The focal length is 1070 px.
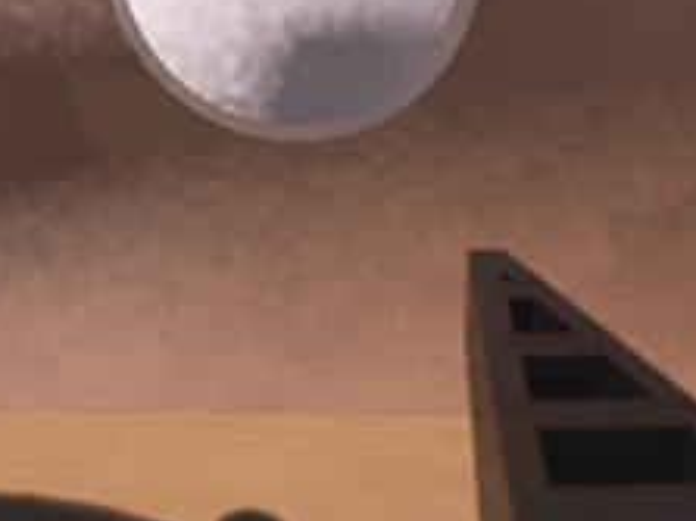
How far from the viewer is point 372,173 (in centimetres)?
31.8

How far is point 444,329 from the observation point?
0.33 meters

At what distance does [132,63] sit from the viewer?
0.31 metres

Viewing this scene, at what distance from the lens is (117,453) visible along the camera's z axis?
1206 mm

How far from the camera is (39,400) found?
0.35 meters
